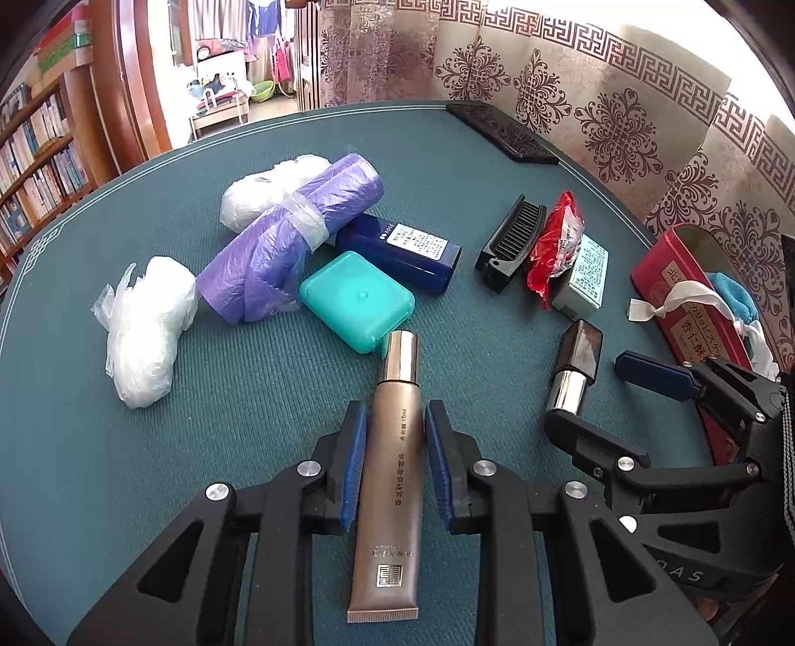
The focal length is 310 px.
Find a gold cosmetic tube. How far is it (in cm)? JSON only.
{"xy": [390, 496], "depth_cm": 10.0}
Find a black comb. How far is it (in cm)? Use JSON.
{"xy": [509, 247], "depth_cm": 17.8}
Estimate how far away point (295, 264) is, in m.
0.140
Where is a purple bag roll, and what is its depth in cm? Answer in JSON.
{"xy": [252, 281], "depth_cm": 12.7}
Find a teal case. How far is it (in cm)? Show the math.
Location: (352, 294)
Endpoints: (330, 327), (382, 271)
Apparent size = √((382 - 330)² + (327 - 271)²) = 76 px
Physical size ≈ 3.8 cm
Distance from the camera = focal length · physical size / apparent size = 310 · 3.8 / 76 = 15.5 cm
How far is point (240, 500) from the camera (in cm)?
6.7
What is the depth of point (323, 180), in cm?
13.9
